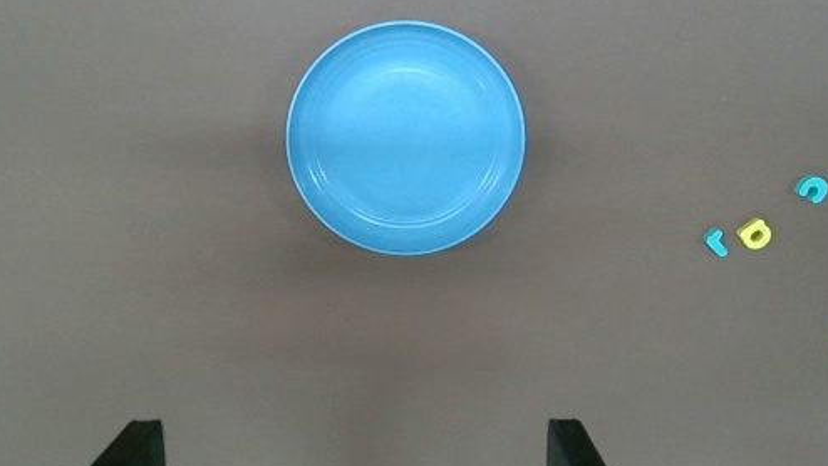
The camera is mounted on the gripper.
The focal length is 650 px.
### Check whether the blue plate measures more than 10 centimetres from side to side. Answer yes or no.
Yes.

